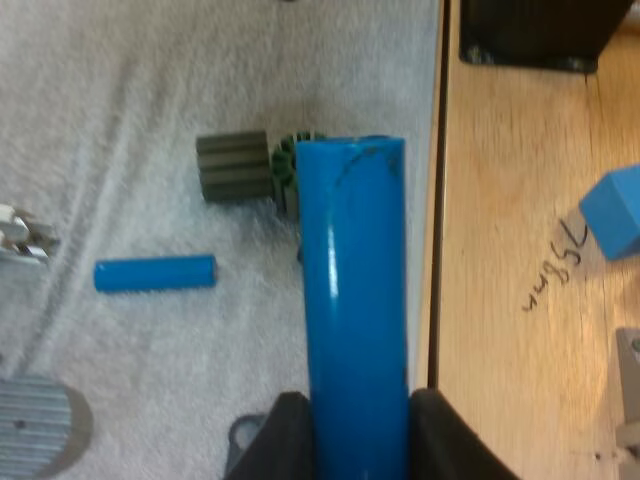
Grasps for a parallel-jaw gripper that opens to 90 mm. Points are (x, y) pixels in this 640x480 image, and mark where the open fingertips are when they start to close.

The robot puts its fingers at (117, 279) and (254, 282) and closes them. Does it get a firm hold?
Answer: No

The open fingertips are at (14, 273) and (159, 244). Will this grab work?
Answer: No

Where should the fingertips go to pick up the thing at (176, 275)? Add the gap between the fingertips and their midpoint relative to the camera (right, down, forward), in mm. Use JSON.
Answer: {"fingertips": [[156, 311], [160, 245]], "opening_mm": 40, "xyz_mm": [-98, 15, 346]}

